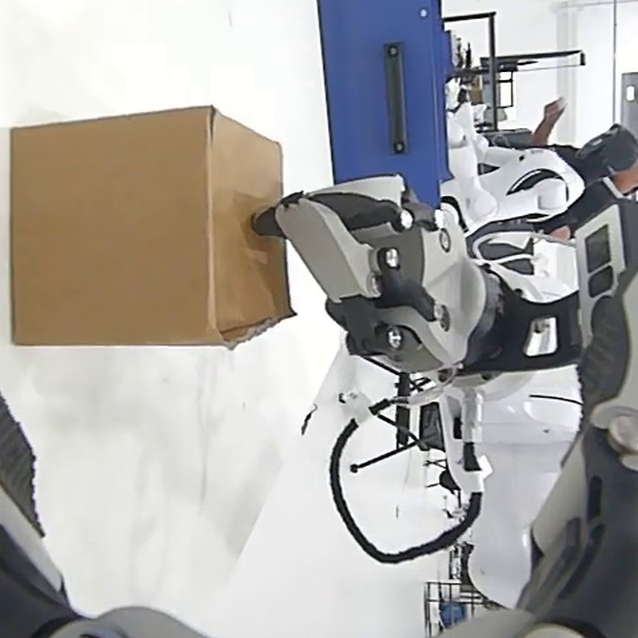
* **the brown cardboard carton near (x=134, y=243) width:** 3.4 inches
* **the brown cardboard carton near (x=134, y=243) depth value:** 8.7 inches
